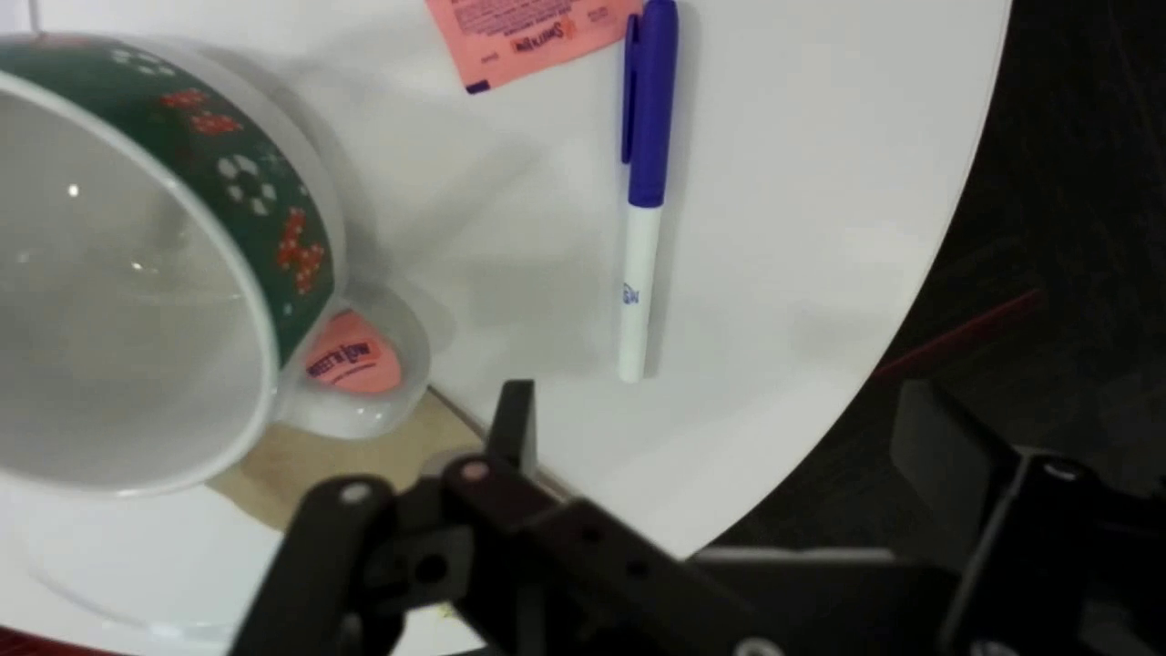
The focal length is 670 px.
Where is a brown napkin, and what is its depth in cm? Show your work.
Location: (297, 458)
Edge pixels: (225, 495), (458, 417)
Span in the image = √((458 − 225)² + (495 − 417)²) = 246 px
Physical span ≈ 11.1 cm
Depth = focal length × physical span / span in the image = 670 × 11.1 / 246 = 30.2 cm
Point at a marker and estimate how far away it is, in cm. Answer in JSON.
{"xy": [653, 28], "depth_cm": 19.9}
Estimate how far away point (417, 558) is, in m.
0.112
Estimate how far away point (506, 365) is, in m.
0.273
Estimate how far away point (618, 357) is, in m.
0.270
